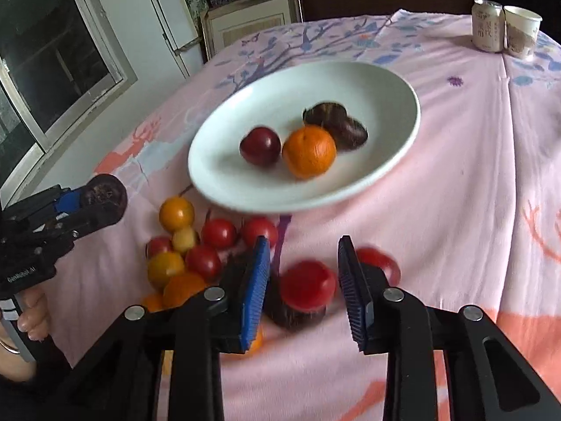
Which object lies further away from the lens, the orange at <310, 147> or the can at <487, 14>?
Probably the can.

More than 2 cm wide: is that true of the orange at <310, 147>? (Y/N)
Y

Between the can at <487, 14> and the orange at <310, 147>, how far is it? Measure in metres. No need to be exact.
I'd say 0.40 m.

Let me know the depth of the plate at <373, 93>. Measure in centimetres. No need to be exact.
Looks like 31 cm.

